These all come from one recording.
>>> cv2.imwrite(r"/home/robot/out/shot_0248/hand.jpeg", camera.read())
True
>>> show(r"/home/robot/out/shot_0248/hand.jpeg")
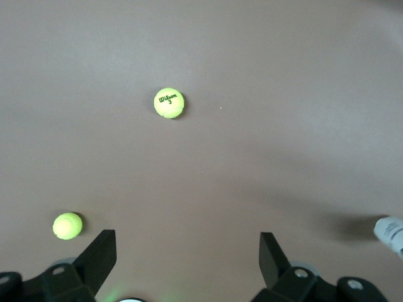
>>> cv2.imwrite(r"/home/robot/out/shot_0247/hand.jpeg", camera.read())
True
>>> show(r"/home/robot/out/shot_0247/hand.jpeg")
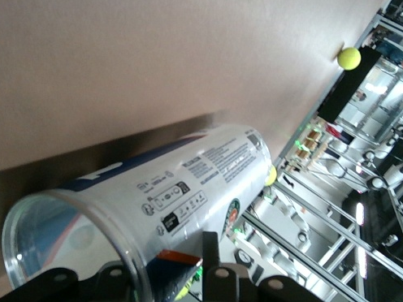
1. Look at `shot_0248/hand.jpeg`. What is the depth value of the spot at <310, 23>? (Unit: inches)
21.9 in
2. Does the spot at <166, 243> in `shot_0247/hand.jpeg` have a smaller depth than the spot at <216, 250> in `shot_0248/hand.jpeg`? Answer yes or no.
Yes
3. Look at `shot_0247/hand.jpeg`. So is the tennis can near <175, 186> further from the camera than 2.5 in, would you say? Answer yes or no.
Yes
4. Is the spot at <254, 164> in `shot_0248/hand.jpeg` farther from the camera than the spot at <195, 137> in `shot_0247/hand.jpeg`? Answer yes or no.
Yes
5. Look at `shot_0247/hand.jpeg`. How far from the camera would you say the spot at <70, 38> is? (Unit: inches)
4.2 in
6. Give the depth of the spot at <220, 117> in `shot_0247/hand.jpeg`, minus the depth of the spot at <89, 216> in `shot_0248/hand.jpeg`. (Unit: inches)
-13.7 in
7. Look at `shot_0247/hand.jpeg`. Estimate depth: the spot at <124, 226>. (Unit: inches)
4.7 in
